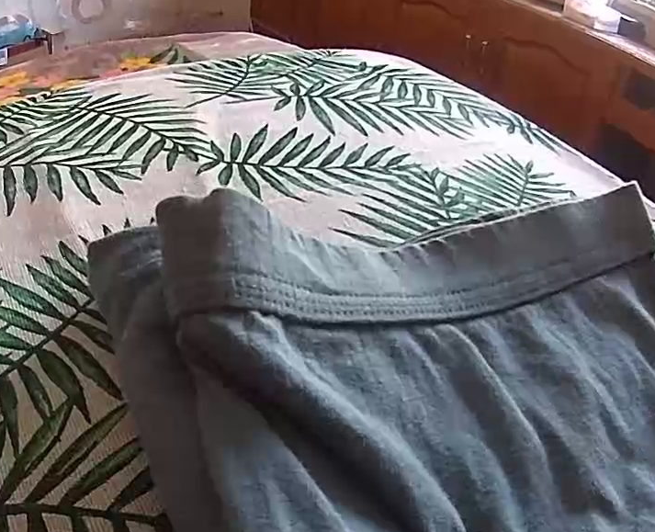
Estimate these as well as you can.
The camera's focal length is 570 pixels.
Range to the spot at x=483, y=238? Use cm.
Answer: 17.8
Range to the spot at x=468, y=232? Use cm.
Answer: 17.8
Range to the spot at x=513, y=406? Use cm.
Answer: 13.7
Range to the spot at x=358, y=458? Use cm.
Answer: 10.7
